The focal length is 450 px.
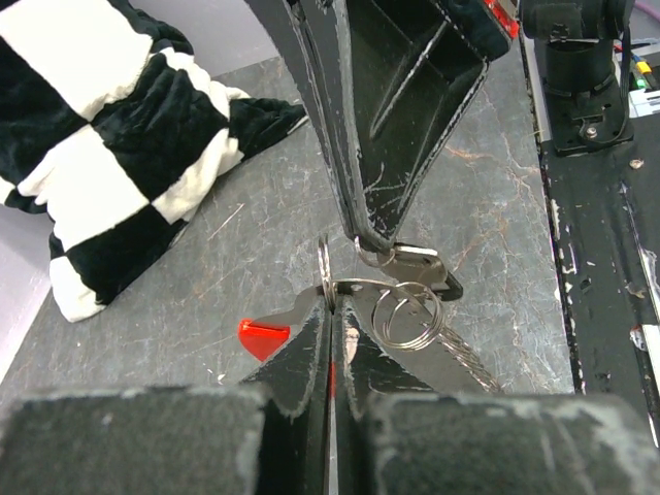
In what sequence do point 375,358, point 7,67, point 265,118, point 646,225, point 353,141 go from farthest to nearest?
point 265,118 → point 7,67 → point 646,225 → point 353,141 → point 375,358

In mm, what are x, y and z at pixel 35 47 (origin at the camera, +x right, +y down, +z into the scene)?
(-338, -229, 514)

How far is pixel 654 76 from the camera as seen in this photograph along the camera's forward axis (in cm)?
44.9

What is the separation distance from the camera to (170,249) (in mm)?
620

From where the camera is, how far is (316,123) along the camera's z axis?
0.492 ft

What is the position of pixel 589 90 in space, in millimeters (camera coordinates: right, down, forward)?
(267, -162, 450)

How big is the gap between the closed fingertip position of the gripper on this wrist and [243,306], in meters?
0.374

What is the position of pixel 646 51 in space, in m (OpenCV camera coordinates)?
(0.342, -0.213, 0.471)

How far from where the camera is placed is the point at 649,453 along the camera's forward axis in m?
0.031

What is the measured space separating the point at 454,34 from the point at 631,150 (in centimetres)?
35.2

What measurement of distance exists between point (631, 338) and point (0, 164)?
69.4cm

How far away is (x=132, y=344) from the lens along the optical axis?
1.794 feet

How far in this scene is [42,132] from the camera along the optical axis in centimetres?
53.4

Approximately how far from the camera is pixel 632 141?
1.362ft

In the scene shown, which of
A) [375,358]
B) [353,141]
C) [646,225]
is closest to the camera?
[375,358]

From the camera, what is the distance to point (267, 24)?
157mm

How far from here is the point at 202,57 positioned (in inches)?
34.22

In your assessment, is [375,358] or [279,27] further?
[279,27]

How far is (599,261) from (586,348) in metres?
0.080

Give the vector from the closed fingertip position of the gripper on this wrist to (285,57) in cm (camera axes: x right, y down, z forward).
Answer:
(-1.7, -8.5, 0.6)

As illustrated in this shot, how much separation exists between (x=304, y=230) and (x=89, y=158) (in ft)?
0.891

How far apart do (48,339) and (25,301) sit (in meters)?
0.110

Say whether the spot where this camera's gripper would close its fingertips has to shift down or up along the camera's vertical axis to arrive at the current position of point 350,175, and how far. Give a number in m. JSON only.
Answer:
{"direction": "up", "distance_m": 0.042}

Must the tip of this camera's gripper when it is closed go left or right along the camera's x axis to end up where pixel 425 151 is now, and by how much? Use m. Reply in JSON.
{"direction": "right", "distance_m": 0.032}

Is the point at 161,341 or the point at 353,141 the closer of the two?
the point at 353,141

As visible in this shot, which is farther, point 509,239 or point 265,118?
point 265,118

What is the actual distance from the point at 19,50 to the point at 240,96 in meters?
0.288
